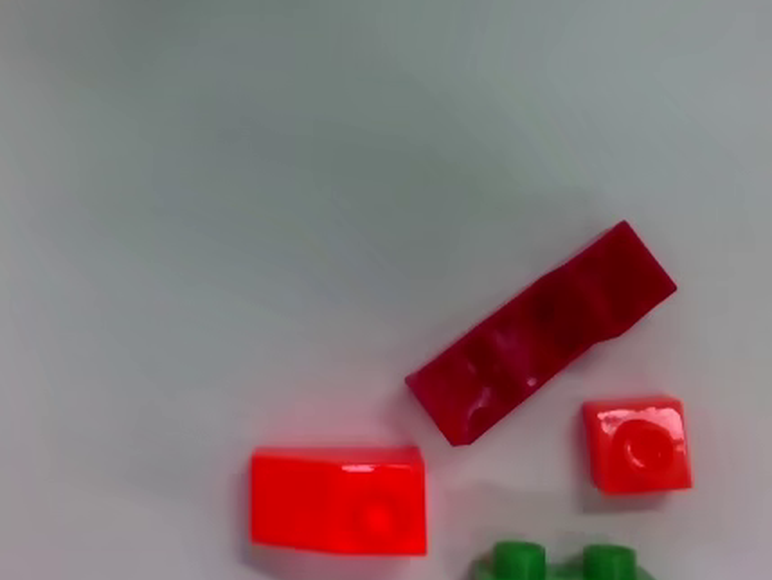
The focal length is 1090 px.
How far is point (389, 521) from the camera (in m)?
0.190
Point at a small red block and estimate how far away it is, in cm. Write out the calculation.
Position in the image: (637, 444)
Endpoints: (587, 452), (687, 439)
Apparent span = sqrt((687 - 587)^2 + (452 - 439)^2) = 101 px
Real span ≈ 1.7 cm
Distance = focal length * real span / apparent span = 1090 * 1.7 / 101 = 18.3 cm
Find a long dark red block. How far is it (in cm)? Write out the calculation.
Position in the image: (544, 332)
Endpoints: (429, 415), (652, 254)
Apparent span = sqrt((652 - 429)^2 + (415 - 254)^2) = 275 px
Real span ≈ 5.0 cm
Distance = focal length * real span / apparent span = 1090 * 5.0 / 275 = 19.8 cm
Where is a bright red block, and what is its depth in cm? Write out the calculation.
Position in the image: (337, 501)
Endpoints: (249, 501), (427, 501)
Apparent span = 427 - 249 = 178 px
Real span ≈ 3.3 cm
Distance = focal length * real span / apparent span = 1090 * 3.3 / 178 = 20.2 cm
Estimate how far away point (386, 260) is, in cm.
21.3
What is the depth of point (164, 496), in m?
0.210
